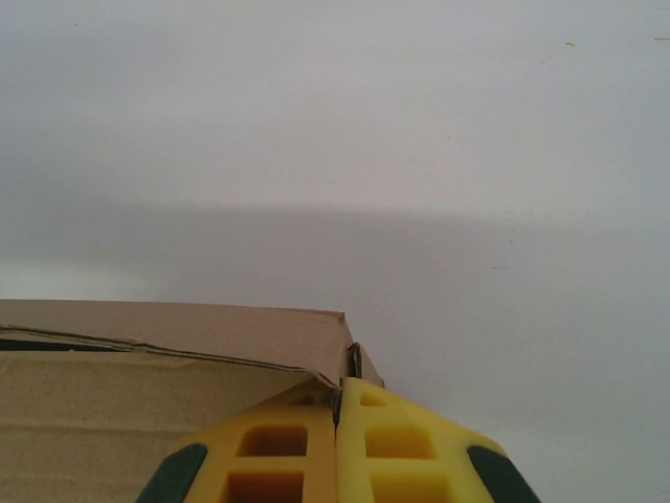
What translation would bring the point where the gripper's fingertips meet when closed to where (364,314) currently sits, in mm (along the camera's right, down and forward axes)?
(13, -2, 120)

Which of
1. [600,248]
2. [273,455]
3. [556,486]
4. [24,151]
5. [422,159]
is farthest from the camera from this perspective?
[24,151]

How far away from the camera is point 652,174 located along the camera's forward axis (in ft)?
0.717

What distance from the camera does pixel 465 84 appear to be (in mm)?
263

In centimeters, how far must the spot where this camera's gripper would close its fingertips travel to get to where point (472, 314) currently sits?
13.0

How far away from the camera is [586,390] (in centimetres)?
18.3

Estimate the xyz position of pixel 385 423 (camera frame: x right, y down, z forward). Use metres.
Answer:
(0.009, 0.030, 0.072)

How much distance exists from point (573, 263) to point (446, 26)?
0.188 meters

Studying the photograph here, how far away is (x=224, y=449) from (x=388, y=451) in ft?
0.095

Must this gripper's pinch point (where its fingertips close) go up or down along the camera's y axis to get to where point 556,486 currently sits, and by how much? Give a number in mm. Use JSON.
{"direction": "down", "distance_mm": 64}

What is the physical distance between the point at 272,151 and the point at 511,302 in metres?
0.170

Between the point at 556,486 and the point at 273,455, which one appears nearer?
the point at 273,455

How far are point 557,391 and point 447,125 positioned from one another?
0.527ft

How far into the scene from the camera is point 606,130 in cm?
23.4

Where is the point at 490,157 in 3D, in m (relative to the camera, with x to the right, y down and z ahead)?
(0.090, -0.055, 0.239)

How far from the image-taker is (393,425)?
0.071 m

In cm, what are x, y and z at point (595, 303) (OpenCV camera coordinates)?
(12.5, 2.6, 19.7)

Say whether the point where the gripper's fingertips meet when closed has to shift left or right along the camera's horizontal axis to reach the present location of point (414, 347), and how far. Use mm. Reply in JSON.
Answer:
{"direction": "right", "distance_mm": 37}

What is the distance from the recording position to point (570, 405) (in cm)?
18.2

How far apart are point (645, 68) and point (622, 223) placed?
4.33 inches

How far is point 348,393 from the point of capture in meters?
0.083

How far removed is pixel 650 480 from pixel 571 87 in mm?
212

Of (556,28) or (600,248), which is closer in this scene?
(600,248)

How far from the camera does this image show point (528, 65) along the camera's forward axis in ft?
0.857

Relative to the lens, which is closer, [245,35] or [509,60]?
[509,60]

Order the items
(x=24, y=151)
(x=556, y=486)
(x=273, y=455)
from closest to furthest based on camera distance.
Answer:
(x=273, y=455) → (x=556, y=486) → (x=24, y=151)

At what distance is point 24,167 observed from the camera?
29.8 cm
